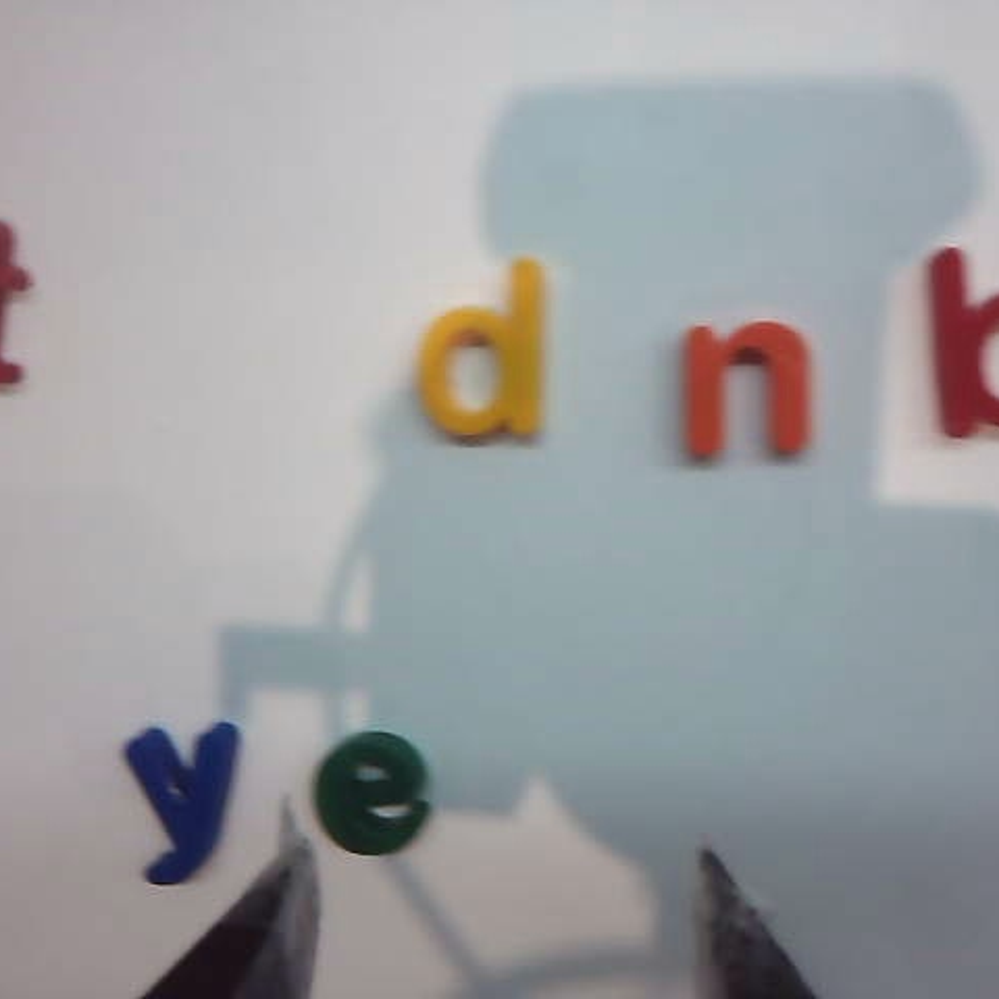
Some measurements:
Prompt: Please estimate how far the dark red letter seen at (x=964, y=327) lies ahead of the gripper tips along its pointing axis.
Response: Something like 0.090 m.

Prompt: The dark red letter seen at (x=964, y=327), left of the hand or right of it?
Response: Right, no doubt.

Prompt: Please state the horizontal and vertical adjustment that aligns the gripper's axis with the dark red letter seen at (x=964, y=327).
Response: The gripper should go 0.070 m to the right and 0.023 m up.

